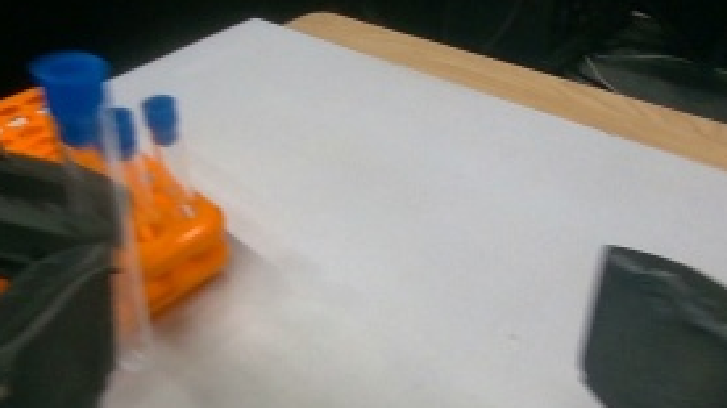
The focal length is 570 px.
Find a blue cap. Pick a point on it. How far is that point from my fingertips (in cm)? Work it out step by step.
Where the fingertips would meet: at (336, 277), depth: about 11.2 cm
Blue cap: at (69, 72), depth: about 14.0 cm
Ahead = object depth - fingertip depth = 14.0 - 11.2 = 2.8 cm
Right of the fingertips: about -6.3 cm
Down from the fingertips: about -4.9 cm
Total distance = sqrt(ahead^2 + right^2 + down^2) = sqrt(2.8^2 + (-6.3)^2 + (-4.9)^2) = 8.5 cm
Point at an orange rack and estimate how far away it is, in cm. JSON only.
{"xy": [183, 238], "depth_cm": 29.4}
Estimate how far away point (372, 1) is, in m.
1.66
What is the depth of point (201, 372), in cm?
28.4
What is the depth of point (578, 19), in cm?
164.7
